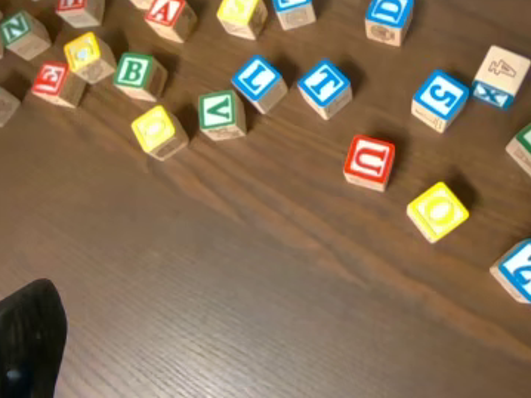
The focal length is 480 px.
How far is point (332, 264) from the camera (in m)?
0.354
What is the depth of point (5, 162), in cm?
43.8
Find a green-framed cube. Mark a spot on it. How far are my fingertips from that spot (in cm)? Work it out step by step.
Where the fingertips would meet: pixel (288, 305), depth ≈ 9.5 cm
Green-framed cube: pixel (221, 104), depth ≈ 37.8 cm
Forward = object depth − fingertip depth = 37.8 − 9.5 = 28.3 cm
Right of the fingertips ≈ -5.3 cm
Down from the fingertips ≈ -5.5 cm
Total distance = √(forward² + right² + down²) = √(28.3² + (-5.3)² + (-5.5)²) = 29.3 cm
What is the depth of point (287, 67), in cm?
41.0
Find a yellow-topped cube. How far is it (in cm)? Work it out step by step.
Position in the image: (243, 12)
Edge pixels: (221, 5), (265, 20)
Span in the image = √((265 − 221)² + (20 − 5)²) = 46 px
Actual span ≈ 3.9 cm
Distance from the camera = focal length × actual span / span in the image = 480 × 3.9 / 46 = 40.7 cm
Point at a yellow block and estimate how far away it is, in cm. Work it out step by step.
Position in the image: (437, 212)
Edge pixels: (417, 227), (455, 197)
Span in the image = √((455 − 417)² + (227 − 197)²) = 48 px
Actual span ≈ 3.3 cm
Distance from the camera = focal length × actual span / span in the image = 480 × 3.3 / 48 = 33.0 cm
